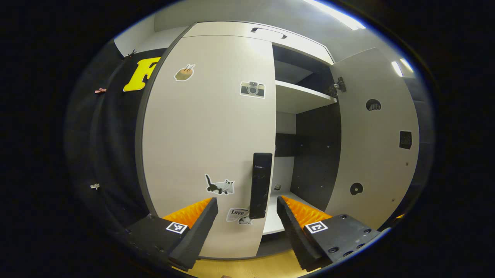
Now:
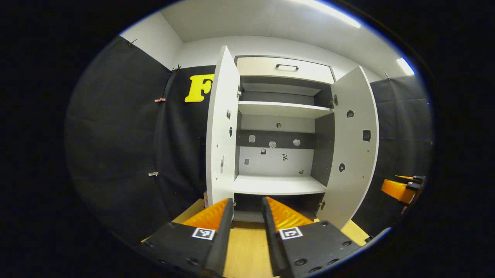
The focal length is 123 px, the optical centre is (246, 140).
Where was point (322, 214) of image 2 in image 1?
hidden
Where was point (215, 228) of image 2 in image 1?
on the gripper
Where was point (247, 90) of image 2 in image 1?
hidden
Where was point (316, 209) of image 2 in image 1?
hidden
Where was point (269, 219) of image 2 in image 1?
on the gripper
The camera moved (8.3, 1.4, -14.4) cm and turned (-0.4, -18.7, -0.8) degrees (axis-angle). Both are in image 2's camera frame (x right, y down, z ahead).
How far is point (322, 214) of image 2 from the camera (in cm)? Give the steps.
In image 1: hidden, so can't triangulate
Depth by eye ≈ 41.0 cm
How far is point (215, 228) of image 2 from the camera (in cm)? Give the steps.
In image 1: it moves with the camera, so can't triangulate
Depth by eye ≈ 6.9 cm
